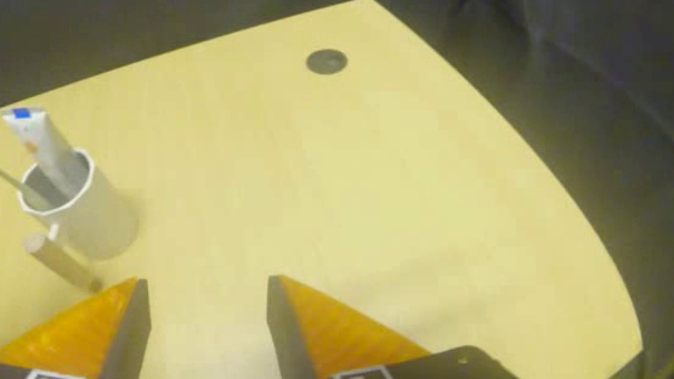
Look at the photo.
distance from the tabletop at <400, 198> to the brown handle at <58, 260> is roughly 301 mm
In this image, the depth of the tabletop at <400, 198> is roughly 369 mm.
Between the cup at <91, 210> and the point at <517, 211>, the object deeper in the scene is the point at <517, 211>.
